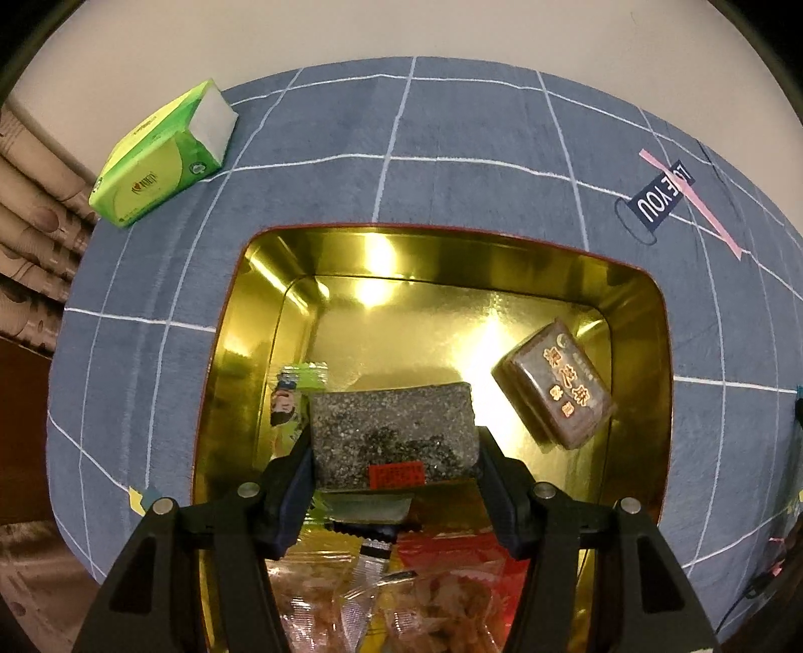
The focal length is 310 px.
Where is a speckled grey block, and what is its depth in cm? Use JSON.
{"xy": [392, 432], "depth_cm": 10.0}
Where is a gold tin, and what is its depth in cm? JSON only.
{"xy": [226, 351], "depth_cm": 10.9}
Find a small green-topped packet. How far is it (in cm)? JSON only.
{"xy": [293, 392], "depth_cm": 13.2}
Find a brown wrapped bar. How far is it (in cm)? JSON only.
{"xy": [554, 384], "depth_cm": 11.2}
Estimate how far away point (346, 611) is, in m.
0.081
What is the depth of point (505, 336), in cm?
14.0
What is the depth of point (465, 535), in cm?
9.8
